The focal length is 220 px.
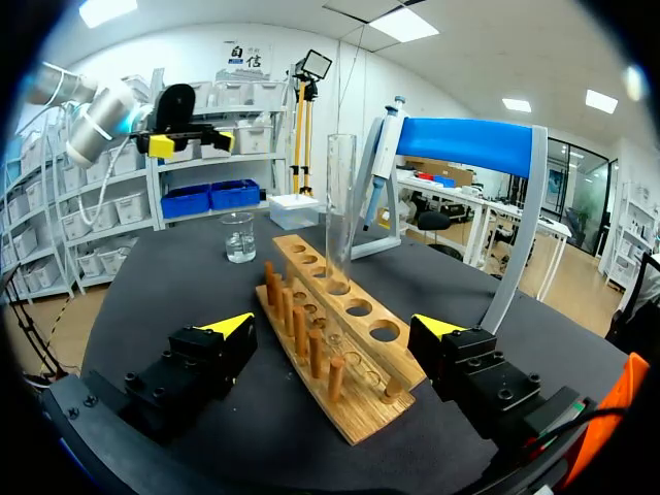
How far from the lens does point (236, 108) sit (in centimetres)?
136.0

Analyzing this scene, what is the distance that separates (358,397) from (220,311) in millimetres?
210

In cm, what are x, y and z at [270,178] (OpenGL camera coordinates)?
(-70.2, 68.0, -225.8)

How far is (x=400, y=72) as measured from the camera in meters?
2.613

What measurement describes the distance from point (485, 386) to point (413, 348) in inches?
2.30

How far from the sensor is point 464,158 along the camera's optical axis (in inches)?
9.04

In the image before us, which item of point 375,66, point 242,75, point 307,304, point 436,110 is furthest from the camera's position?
point 436,110

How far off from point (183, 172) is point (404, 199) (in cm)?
304.3

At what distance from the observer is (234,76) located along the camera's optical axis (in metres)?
1.598

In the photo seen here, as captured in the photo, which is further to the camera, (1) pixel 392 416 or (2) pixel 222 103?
(2) pixel 222 103

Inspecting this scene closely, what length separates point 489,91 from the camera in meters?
2.532

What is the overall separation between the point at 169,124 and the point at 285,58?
2459 mm

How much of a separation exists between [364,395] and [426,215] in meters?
1.498

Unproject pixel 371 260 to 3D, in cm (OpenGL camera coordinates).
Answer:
(7.2, -3.8, -41.7)

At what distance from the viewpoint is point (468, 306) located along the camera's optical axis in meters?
0.277

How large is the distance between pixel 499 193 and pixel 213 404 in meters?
6.336

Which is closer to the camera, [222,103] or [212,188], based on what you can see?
[222,103]

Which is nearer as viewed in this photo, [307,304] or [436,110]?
[307,304]

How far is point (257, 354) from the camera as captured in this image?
0.668ft

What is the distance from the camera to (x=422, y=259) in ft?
1.391

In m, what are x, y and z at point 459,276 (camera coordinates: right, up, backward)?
(0.236, -0.068, -0.360)

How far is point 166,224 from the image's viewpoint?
1.430 metres

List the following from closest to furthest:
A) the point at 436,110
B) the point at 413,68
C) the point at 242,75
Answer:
the point at 242,75 → the point at 413,68 → the point at 436,110
